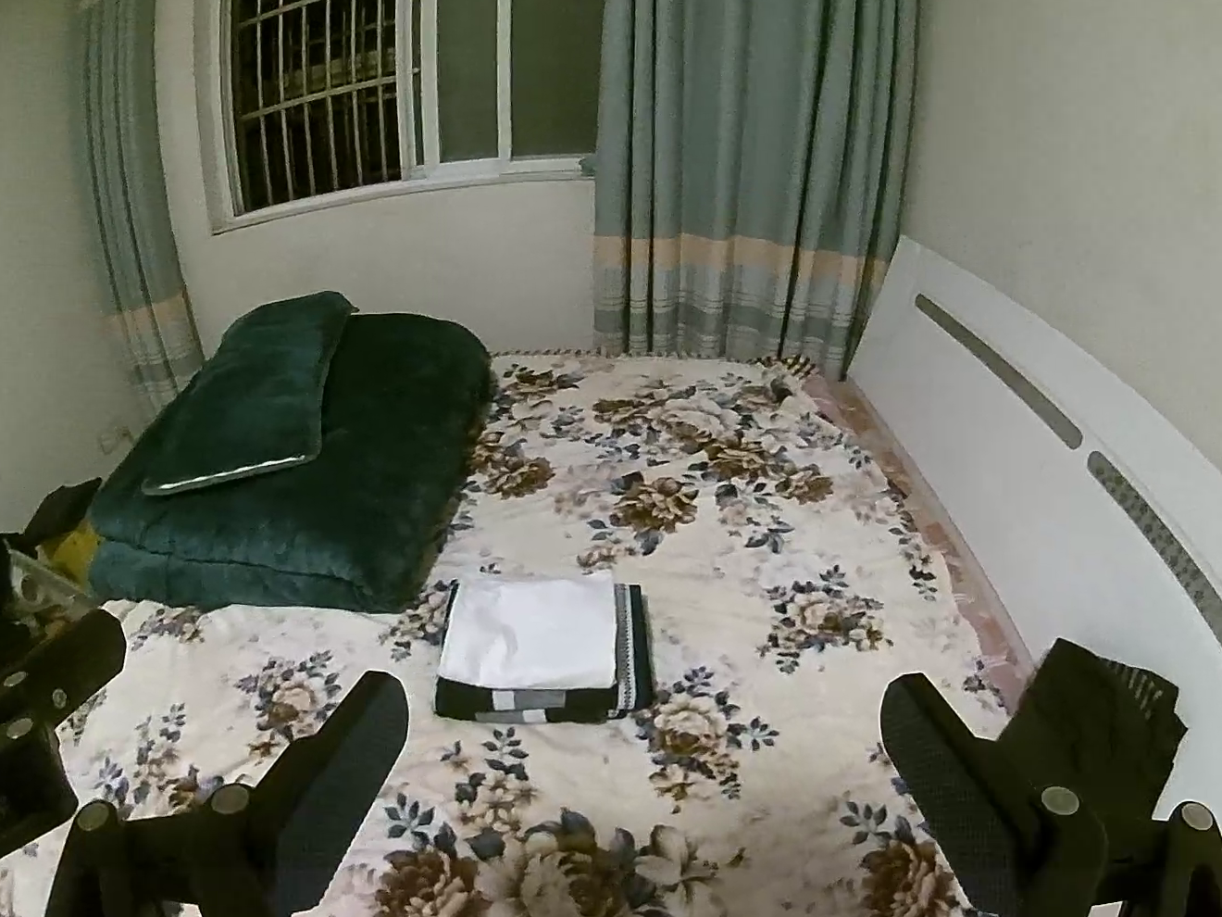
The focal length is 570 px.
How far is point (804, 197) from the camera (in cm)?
138.7
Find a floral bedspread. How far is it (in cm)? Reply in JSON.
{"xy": [701, 888], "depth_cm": 56.1}
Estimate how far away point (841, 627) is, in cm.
86.0
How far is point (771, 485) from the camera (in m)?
1.117
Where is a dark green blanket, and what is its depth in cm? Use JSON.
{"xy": [346, 529], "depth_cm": 81.3}
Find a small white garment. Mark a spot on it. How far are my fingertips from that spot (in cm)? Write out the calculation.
Where the fingertips would meet: at (652, 670), depth: about 12.9 cm
Small white garment: at (510, 634), depth: about 73.5 cm
Ahead = object depth - fingertip depth = 73.5 - 12.9 = 60.6 cm
Right of the fingertips: about -18.5 cm
Down from the fingertips: about 12.5 cm
Straight-line distance = sqrt(ahead^2 + right^2 + down^2) = sqrt(60.6^2 + (-18.5)^2 + 12.5^2) = 64.6 cm
